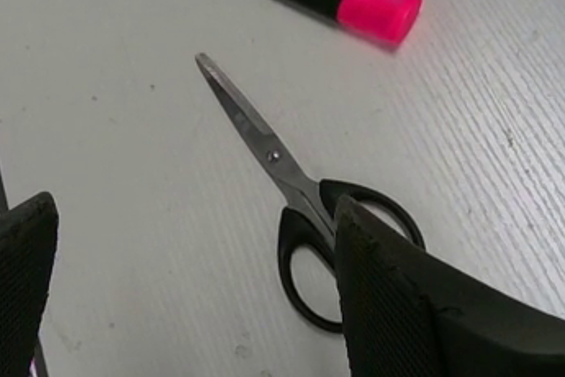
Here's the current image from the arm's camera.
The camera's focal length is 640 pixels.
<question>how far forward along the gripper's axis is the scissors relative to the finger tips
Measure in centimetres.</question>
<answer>7.6 centimetres.</answer>
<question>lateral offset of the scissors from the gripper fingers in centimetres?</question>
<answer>4.6 centimetres right.</answer>
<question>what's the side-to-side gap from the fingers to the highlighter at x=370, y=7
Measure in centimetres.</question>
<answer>7.6 centimetres right.</answer>
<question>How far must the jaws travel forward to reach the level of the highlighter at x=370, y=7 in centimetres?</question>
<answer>15.8 centimetres.</answer>
